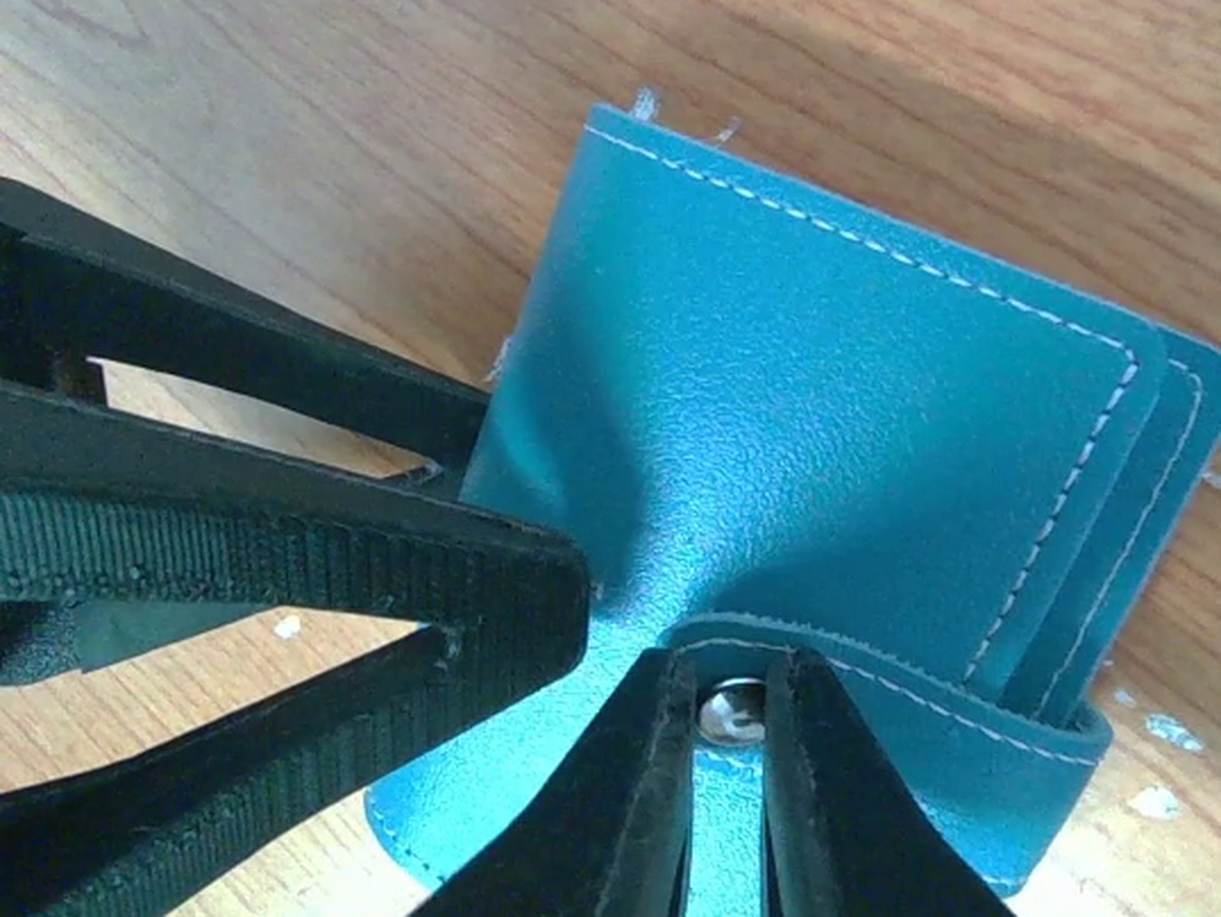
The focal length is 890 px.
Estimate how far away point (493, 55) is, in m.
0.130
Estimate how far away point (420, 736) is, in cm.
9.3
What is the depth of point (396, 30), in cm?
13.7
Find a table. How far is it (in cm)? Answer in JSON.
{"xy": [341, 23], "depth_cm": 14.2}
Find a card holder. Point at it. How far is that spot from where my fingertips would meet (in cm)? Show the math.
Where the fingertips would meet: pixel (739, 684), depth ≈ 9.6 cm
Card holder: pixel (795, 409), depth ≈ 9.5 cm
Ahead = object depth − fingertip depth = 9.5 − 9.6 = -0.1 cm
Right of the fingertips ≈ 0.6 cm
Down from the fingertips ≈ -3.0 cm
Straight-line distance = √(ahead² + right² + down²) = √((-0.1)² + 0.6² + (-3.0)²) = 3.1 cm
